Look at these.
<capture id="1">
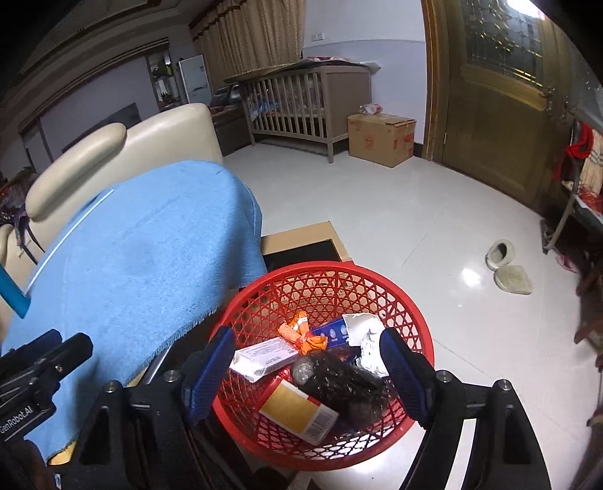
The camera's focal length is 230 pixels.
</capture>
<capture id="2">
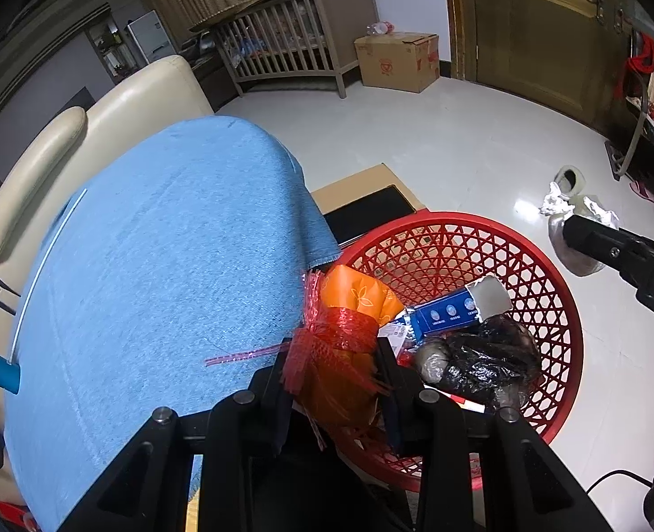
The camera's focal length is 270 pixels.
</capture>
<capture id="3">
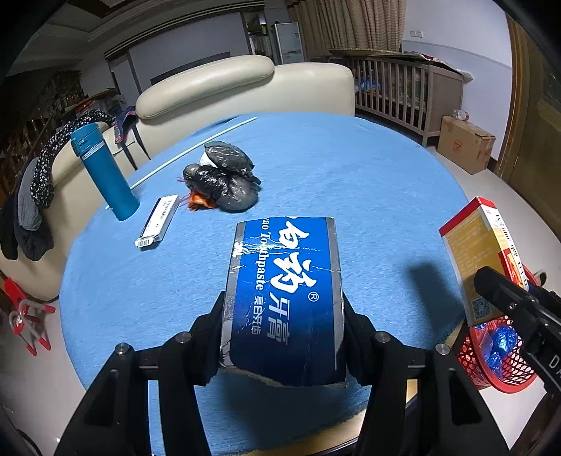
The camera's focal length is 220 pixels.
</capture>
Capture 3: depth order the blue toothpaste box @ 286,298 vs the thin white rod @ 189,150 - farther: The thin white rod
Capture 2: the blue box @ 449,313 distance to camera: 9.5 inches
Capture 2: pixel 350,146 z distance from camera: 50.7 inches
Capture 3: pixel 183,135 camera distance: 26.4 inches
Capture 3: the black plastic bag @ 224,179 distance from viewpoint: 11.7 inches
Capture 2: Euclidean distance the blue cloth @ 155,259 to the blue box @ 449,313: 11.8 inches
